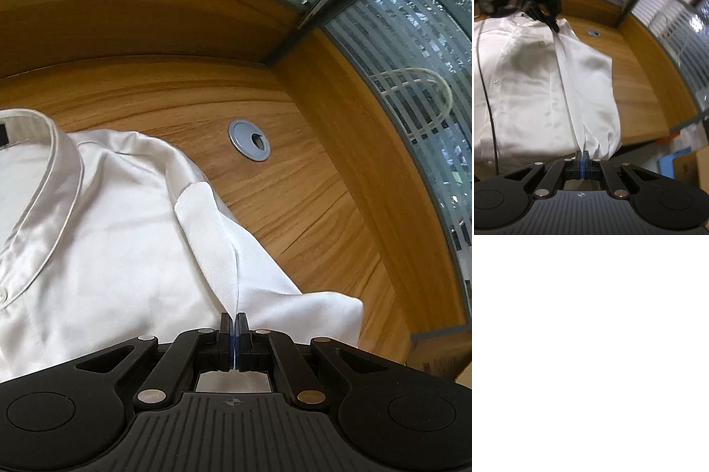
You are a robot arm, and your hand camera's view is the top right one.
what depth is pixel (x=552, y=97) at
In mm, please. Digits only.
247
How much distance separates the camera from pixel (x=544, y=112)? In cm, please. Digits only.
22.8
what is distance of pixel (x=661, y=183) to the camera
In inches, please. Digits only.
2.2
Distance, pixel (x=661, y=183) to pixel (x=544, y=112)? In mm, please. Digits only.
214
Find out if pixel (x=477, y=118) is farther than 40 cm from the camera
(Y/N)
N
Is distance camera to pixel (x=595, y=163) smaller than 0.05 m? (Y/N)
N
